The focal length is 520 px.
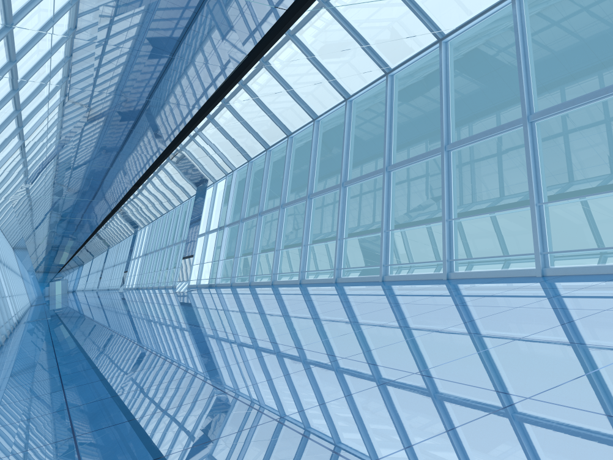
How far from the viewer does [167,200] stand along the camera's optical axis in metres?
26.3

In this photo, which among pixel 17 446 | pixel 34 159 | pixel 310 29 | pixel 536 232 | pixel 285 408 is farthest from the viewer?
pixel 34 159

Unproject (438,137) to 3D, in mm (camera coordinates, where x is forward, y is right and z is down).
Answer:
(47015, 12086, -8127)

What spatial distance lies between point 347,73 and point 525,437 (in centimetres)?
870

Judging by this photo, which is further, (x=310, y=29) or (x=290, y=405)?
(x=310, y=29)

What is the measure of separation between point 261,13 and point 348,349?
3.66 metres

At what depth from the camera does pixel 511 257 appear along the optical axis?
48476 millimetres

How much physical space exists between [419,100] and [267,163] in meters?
31.8

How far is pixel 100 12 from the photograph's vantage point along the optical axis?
227 inches

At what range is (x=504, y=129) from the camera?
334 inches

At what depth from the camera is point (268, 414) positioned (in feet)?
11.7

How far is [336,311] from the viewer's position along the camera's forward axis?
780cm

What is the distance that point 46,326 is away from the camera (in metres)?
15.4

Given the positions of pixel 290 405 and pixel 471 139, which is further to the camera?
pixel 471 139

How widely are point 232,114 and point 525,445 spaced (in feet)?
29.3

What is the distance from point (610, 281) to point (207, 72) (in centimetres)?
583

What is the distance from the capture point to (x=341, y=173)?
13.4 m

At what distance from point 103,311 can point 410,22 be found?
14.6 meters

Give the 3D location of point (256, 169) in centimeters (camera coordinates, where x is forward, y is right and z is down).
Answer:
(4050, -385, -458)

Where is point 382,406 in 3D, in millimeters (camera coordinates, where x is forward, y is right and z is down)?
(3328, 421, 934)

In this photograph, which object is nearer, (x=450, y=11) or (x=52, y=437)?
(x=52, y=437)

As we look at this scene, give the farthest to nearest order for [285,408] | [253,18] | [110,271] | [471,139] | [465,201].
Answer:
[110,271], [465,201], [471,139], [253,18], [285,408]

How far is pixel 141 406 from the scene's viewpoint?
4.37 metres
